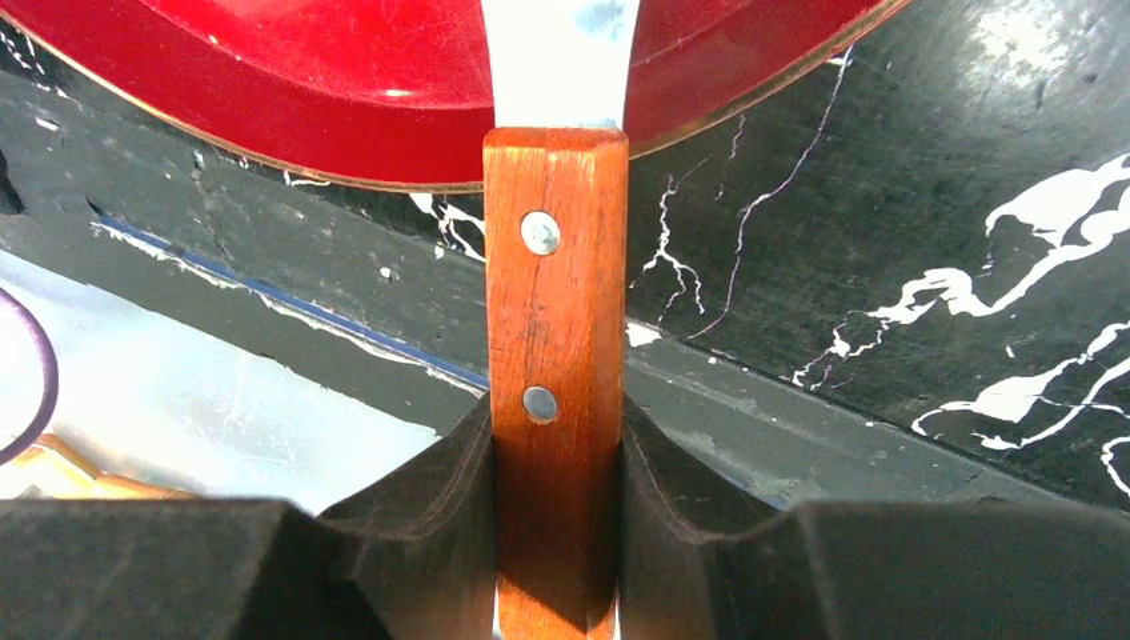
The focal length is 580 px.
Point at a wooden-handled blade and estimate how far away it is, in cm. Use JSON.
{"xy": [555, 170], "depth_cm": 8.3}
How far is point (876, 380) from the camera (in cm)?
16.8
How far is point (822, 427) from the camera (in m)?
0.191
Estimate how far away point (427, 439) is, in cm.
29.1
